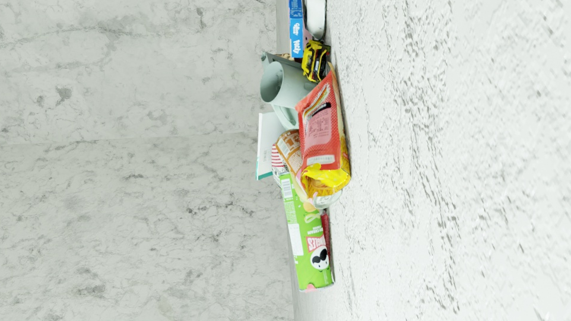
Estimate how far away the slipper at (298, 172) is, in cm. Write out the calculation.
Opposite edges: (294, 131), (309, 206)
Real span across the view ≈ 14.6 cm
Apparent span = √((309 - 294)² + (206 - 131)²) = 76 px
Focal length ≈ 540 px
Distance from the camera = focal length · real span / apparent span = 540 · 14.6 / 76 = 103.7 cm
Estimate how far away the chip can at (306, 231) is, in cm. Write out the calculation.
Opposite edges: (287, 172), (308, 291)
Real span across the view ≈ 24.1 cm
Apparent span = √((308 - 287)² + (291 - 172)²) = 121 px
Distance from the camera = focal length · real span / apparent span = 540 · 24.1 / 121 = 107.6 cm
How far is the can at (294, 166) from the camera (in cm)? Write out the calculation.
Opposite edges: (278, 136), (329, 207)
Real span across the view ≈ 15.1 cm
Apparent span = √((329 - 278)² + (207 - 136)²) = 87 px
Distance from the camera = focal length · real span / apparent span = 540 · 15.1 / 87 = 93.7 cm
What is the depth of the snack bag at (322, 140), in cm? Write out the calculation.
Opposite edges: (317, 84), (334, 194)
Real span across the view ≈ 18.1 cm
Apparent span = √((334 - 317)² + (194 - 84)²) = 111 px
Distance from the camera = focal length · real span / apparent span = 540 · 18.1 / 111 = 88.1 cm
